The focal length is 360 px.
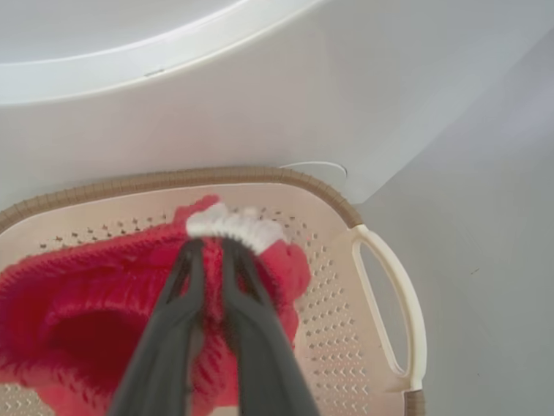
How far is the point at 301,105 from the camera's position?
220 mm

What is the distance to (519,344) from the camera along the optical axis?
1.420ft

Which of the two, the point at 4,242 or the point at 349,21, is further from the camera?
the point at 4,242

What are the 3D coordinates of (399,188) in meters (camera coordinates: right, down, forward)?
(0.147, -0.024, 0.469)

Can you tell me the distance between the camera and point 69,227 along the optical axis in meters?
0.249

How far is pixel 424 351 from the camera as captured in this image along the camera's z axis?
8.44 inches

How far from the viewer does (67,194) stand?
8.84 inches

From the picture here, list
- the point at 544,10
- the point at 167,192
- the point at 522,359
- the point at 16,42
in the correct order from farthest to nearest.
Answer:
the point at 522,359, the point at 167,192, the point at 544,10, the point at 16,42

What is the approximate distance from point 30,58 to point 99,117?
4.4 centimetres

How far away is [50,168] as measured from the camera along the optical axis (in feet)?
0.700

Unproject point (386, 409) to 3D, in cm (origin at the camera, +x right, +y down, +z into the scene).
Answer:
(6.4, 12.0, 23.0)

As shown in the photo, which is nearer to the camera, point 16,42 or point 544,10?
point 16,42

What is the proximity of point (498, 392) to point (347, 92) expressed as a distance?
1.198 ft

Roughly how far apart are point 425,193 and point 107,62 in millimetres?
416

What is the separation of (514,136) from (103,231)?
1.868 ft

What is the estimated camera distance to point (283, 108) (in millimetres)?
217

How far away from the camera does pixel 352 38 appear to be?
175mm

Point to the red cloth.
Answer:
[66, 317]
